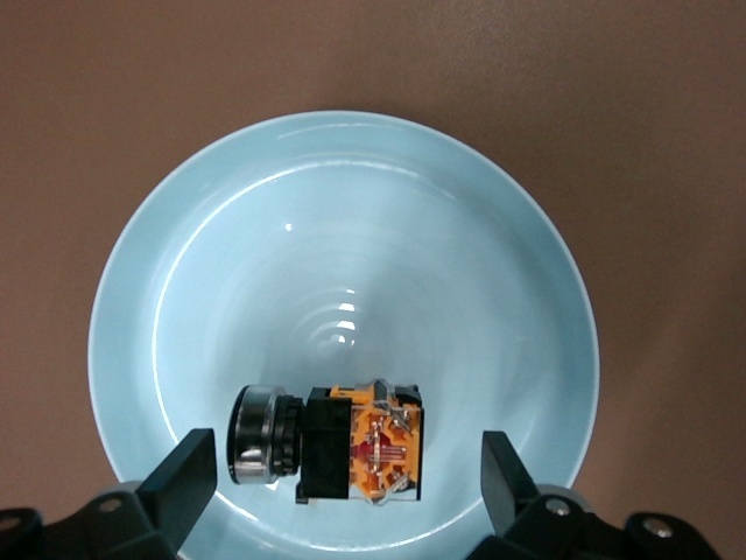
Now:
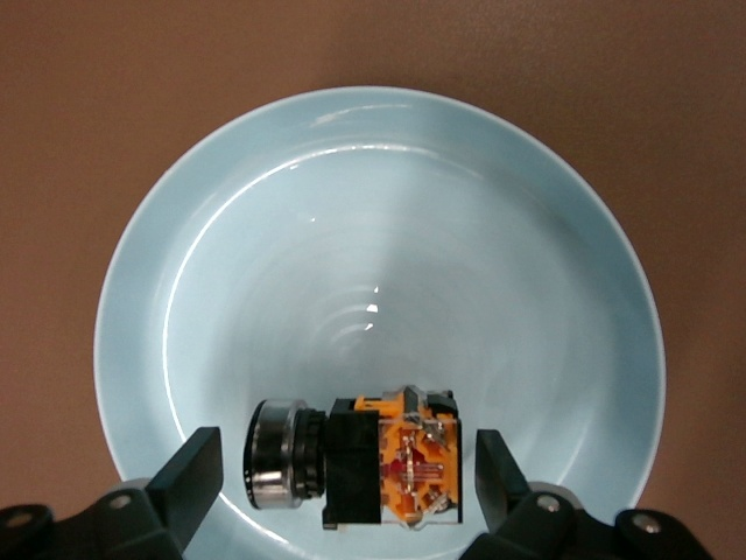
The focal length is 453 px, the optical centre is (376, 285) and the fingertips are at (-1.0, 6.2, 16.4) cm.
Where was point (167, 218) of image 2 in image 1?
[166, 217]
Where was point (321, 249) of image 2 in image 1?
[306, 252]
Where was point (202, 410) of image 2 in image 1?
[188, 393]
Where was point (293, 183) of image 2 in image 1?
[283, 192]
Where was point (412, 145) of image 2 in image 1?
[394, 165]
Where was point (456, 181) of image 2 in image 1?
[431, 200]
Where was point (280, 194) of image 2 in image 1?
[271, 201]
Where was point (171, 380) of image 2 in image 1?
[159, 364]
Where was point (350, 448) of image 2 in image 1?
[325, 430]
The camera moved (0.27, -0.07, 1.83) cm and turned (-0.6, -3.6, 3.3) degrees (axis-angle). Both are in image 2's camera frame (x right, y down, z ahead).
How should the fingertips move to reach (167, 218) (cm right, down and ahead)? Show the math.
In image 1: (166, 217)
Lens distortion: small
Without the rotation = (166, 217) rotated by (0.6, 3.6, -3.3) degrees = (196, 225)
Parallax in x = 196 - 167 = 29 px
Pixels from centre = 196 - 376 = -180 px
Depth = (focal length × move right - pixels from centre × move ahead) / parallax = (453 × 0.27 - (-180) × 1.83) / 29 = (122.31 - (-329.4)) / 29 = 451.71 / 29 = 15.6 cm
Right of the camera = (x - centre x) × depth / focal length = (167 - 376) × 15.6 / 453 = -7.2 cm
Down from the camera = (y - centre y) × depth / focal length = (218 - 285) × 15.6 / 453 = -2.3 cm
From the fingertips = (right, down, depth) - fingertips = (-7.2, -2.3, 15.6) - (-1.0, 6.2, 16.4) = (-6.2, -8.5, -0.8) cm
Between the fingers? no
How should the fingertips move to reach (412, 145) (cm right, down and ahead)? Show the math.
In image 1: (394, 165)
Lens distortion: small
Without the rotation = (394, 165) rotated by (0.6, 3.6, -3.3) degrees = (416, 158)
Parallax in y = 158 - 145 = 13 px
Pixels from centre = 158 - 285 = -127 px
Depth = (focal length × move down - pixels from centre × move ahead) / parallax = (453 × (-0.07) - (-127) × 1.83) / 13 = (-31.71 - (-232.41)) / 13 = 200.7 / 13 = 15.4 cm
Right of the camera = (x - centre x) × depth / focal length = (412 - 376) × 15.4 / 453 = 1.2 cm
Down from the camera = (y - centre y) × depth / focal length = (145 - 285) × 15.4 / 453 = -4.8 cm
From the fingertips = (right, down, depth) - fingertips = (1.2, -4.8, 15.4) - (-1.0, 6.2, 16.4) = (2.2, -11.0, -1.0) cm
Between the fingers? no
